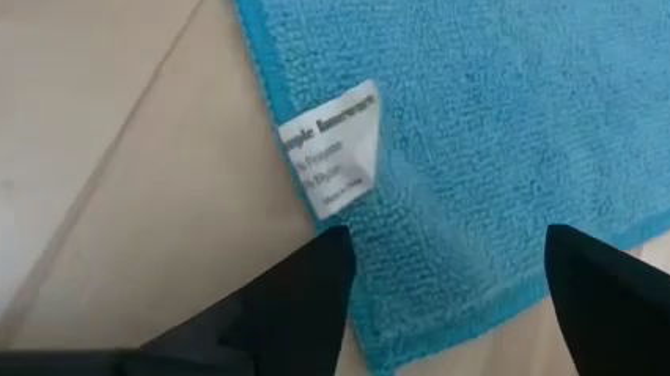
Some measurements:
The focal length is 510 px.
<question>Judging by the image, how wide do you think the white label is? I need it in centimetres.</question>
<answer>Approximately 2.1 centimeters.</answer>
